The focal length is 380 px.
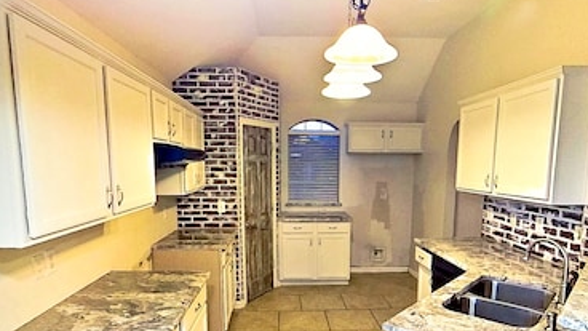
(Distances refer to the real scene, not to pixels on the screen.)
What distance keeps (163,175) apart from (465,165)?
2.75 m

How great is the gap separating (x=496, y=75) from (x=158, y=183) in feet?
10.6

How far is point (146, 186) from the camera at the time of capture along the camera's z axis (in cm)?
256

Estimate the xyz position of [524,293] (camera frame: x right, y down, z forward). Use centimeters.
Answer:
(148, 83, 240)

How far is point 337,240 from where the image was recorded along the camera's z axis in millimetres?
5256

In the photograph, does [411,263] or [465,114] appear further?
[411,263]

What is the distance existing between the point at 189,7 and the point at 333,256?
3.57 meters

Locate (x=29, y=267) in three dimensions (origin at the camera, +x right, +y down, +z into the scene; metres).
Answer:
(-1.29, 0.51, 1.82)

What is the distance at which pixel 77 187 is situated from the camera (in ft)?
5.58

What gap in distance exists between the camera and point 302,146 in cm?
591

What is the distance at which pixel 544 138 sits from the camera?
2.50 meters

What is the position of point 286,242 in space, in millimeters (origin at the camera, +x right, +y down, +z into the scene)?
(-104, 1089, 5251)

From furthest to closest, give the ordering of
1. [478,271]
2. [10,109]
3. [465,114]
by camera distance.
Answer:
1. [465,114]
2. [478,271]
3. [10,109]

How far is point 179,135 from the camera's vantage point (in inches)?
131

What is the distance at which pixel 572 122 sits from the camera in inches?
95.7

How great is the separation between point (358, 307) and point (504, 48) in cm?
302

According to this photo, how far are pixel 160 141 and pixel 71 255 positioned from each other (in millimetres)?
1021

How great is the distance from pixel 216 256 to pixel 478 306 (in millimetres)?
2204

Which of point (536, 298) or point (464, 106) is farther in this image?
point (464, 106)

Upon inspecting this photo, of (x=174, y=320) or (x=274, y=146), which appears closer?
(x=174, y=320)

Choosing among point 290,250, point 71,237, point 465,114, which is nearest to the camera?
point 71,237

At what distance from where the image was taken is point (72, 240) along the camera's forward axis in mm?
2216

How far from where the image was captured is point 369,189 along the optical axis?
5.96m
